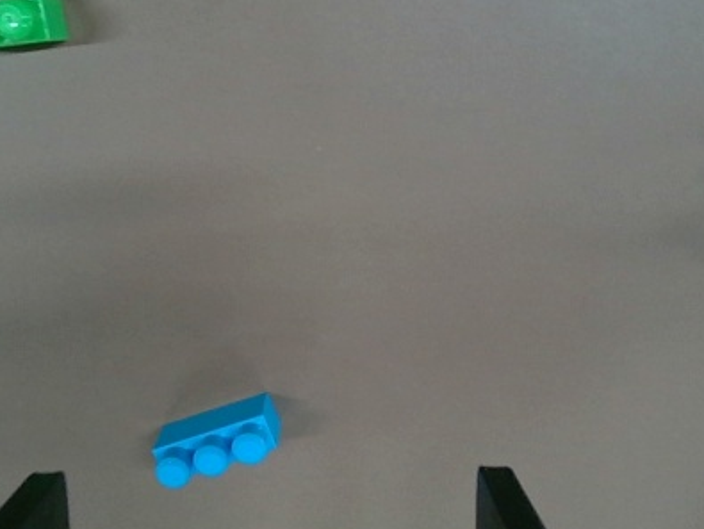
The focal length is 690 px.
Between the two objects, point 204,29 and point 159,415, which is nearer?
point 204,29

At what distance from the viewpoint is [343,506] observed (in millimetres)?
612

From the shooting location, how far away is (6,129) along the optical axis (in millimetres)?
496

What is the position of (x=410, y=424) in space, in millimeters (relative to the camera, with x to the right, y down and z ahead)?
(48, 133, 589)

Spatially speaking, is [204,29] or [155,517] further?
[155,517]

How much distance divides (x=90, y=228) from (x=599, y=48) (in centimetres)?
40.4

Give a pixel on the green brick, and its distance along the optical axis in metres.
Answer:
[4,24], 0.422 metres

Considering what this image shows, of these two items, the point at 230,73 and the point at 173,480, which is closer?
the point at 230,73

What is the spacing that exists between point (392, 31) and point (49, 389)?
0.395 m

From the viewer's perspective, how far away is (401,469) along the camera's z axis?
1.978 ft

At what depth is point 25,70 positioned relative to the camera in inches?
19.03

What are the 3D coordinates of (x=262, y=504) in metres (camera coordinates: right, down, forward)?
(-0.078, 0.207, 0.607)

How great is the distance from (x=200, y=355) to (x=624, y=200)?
355 millimetres

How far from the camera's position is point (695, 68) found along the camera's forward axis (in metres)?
0.507

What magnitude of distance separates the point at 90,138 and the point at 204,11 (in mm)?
127

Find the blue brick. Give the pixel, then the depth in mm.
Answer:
(216, 440), 538 mm

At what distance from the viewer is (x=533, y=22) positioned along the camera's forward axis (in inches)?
19.32

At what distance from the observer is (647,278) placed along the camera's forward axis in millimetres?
558

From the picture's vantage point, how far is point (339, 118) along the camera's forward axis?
0.506 metres
